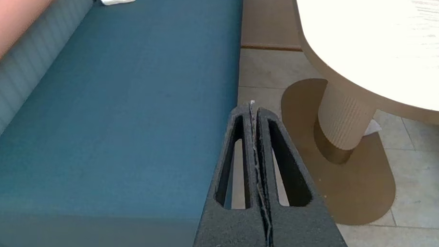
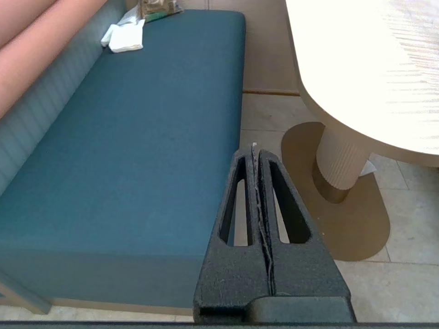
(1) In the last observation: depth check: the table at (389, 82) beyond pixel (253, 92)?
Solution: No.
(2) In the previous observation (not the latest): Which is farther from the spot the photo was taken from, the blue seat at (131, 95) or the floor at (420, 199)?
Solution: The floor.
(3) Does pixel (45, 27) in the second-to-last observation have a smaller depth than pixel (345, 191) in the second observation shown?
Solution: Yes.
